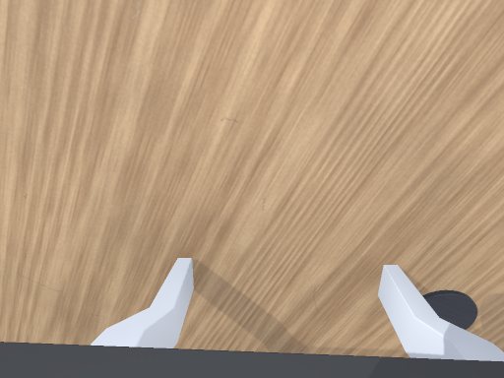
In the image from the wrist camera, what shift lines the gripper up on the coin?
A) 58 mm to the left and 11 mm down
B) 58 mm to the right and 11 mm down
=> B) 58 mm to the right and 11 mm down
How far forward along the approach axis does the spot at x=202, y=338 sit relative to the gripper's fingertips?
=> 8 mm
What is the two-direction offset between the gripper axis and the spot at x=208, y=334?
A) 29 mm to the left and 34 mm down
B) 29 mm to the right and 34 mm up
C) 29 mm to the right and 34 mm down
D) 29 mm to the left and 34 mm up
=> A) 29 mm to the left and 34 mm down
